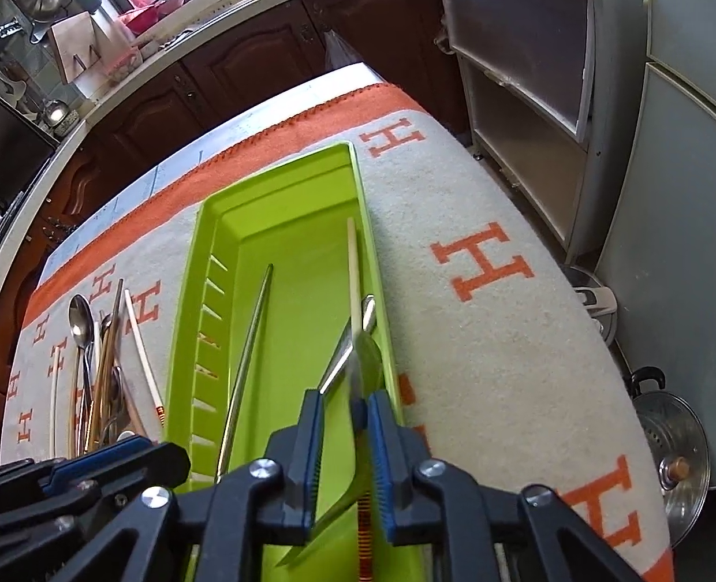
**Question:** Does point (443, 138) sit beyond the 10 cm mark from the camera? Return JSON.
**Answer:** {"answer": true}

